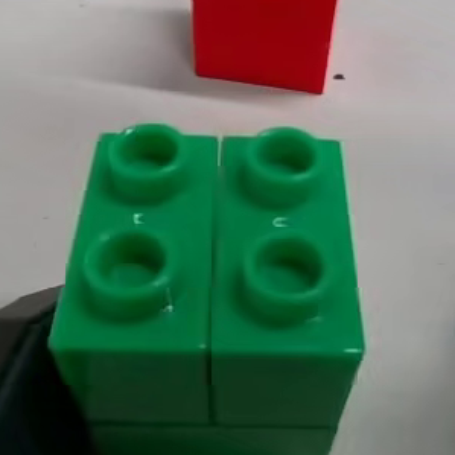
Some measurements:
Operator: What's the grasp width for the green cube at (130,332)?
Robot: 1.6 cm
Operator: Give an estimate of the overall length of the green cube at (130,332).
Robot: About 3.8 cm.
